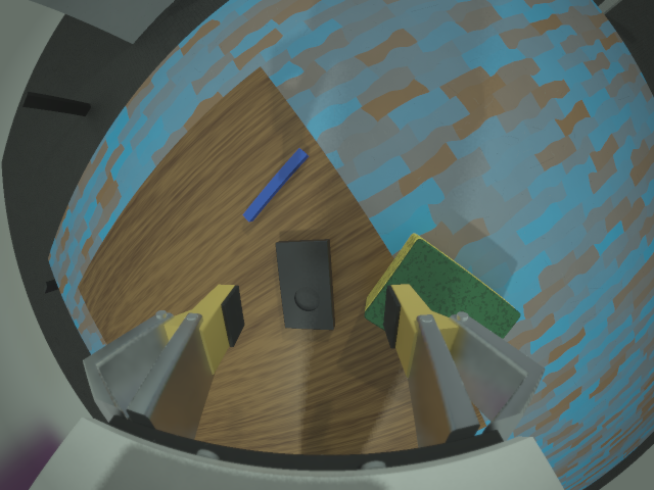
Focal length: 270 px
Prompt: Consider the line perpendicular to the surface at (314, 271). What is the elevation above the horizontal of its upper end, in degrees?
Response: 90 deg

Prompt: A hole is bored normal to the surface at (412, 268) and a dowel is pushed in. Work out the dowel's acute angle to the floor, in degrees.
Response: 90 deg

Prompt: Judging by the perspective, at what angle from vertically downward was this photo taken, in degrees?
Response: 15 deg

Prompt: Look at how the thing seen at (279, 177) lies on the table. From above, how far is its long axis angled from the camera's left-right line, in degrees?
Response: 46 deg

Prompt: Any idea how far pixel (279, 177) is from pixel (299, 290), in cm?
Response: 9.1 centimeters

